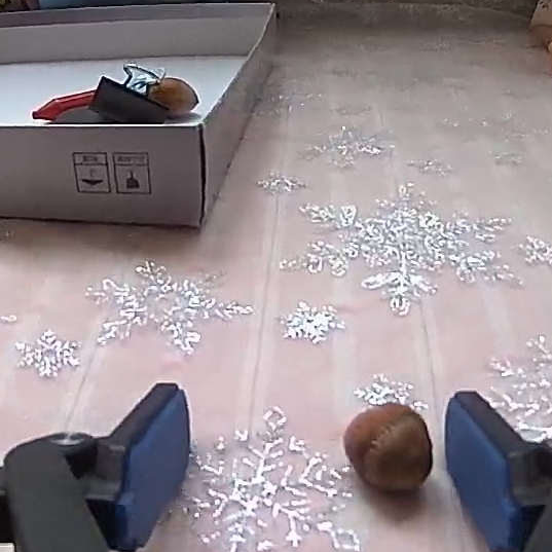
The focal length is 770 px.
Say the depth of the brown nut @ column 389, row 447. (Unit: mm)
149
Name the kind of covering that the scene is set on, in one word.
Tablecloth
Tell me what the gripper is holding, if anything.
The gripper isn't holding anything.
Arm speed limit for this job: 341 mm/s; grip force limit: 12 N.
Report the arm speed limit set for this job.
The arm speed limit is 341 mm/s.
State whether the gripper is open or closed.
The gripper is open.
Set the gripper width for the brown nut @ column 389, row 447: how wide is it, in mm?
18
